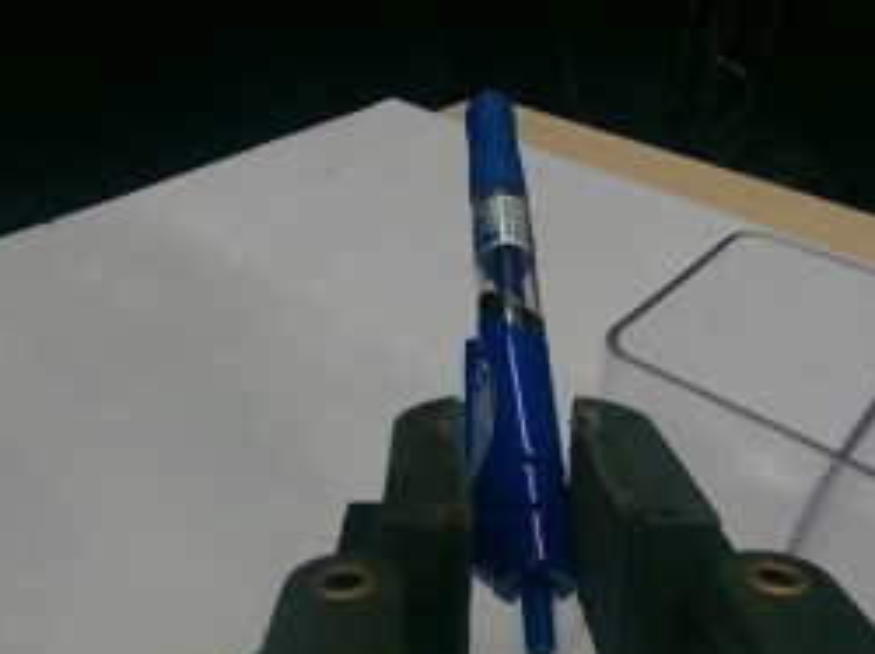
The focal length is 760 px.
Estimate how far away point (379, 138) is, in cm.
46.6
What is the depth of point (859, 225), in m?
0.425
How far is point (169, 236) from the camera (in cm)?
37.1
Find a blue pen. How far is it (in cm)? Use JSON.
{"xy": [519, 494], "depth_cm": 9.0}
